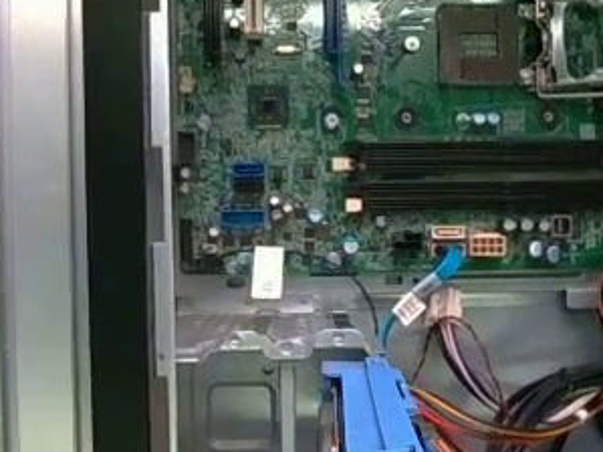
The camera's distance to the point at 216,410 comes out to 43.1 cm.
Of the pair the point at 134,251 and the point at 349,109, the one farther out is the point at 349,109.
Out of the point at 160,170 and the point at 569,152, closest to the camera is the point at 160,170.
The point at 317,354 has a depth from the camera of 27.5 cm.
The camera is separated from the point at 436,51 by 41.6 cm.
